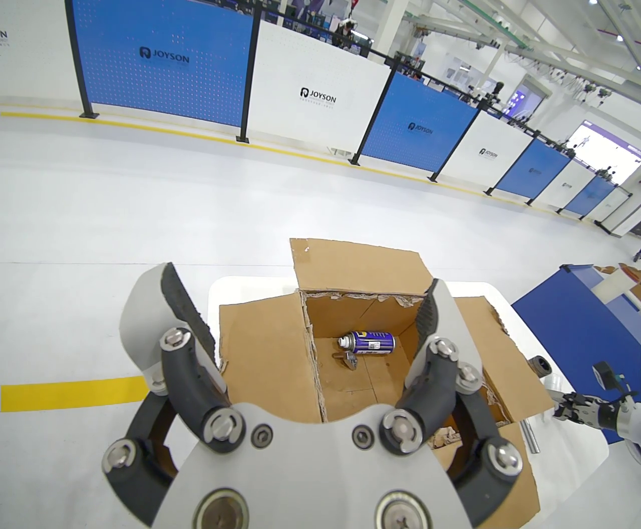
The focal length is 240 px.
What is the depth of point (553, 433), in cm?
52.4
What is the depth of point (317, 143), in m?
2.958
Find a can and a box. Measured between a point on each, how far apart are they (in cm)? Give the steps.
Can: pixel (359, 342), depth: about 47.7 cm
Box: pixel (279, 346), depth: about 31.4 cm
Gap across the image: about 14.4 cm
Depth gap = 47.7 - 31.4 = 16.3 cm
Distance = sqrt(gap across the image^2 + depth gap^2) = sqrt(14.4^2 + 16.3^2) = 21.7 cm
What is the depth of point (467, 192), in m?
4.160
